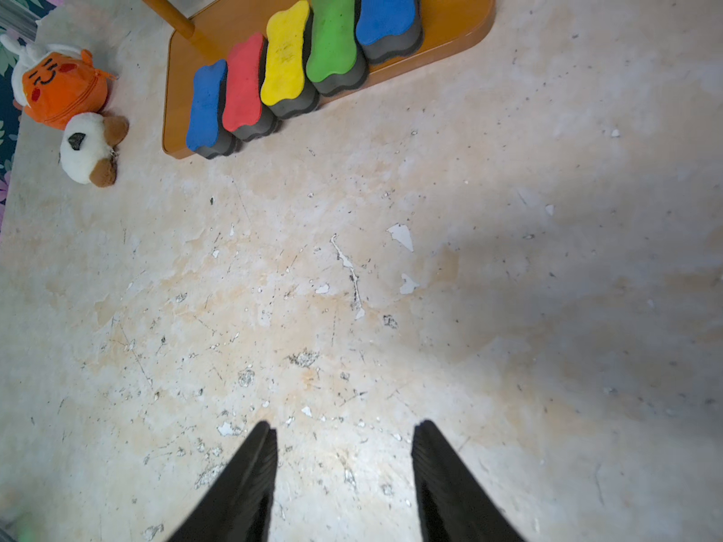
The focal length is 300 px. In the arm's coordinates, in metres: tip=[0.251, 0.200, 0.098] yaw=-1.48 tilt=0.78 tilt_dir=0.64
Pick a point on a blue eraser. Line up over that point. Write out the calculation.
Blue eraser: pixel (389, 32)
Going straight down, the gripper lands at: (409, 385)
Error right in the picture ≈ 0.003 m
Error up in the picture ≈ 0.189 m
Picture right, in the arm's axes = (cos(yaw), sin(yaw)) = (cos(-1.48), sin(-1.48)) = (0.091, -0.996)
Picture up, in the arm's axes = (-sin(yaw), cos(yaw)) = (0.996, 0.091)
Move = error right × picture right + error up × picture up = 0.003 × (0.091, -0.996) + 0.189 × (0.996, 0.091) = (0.189, 0.014) m
Goal = tip + move = (0.251, 0.200) + (0.189, 0.014) = (0.440, 0.214) m
Distance to move = √(0.189² + 0.014²) = 0.190 m
Already lined up (within 0.02 m)? 0.190 ≥ 0.02, so no
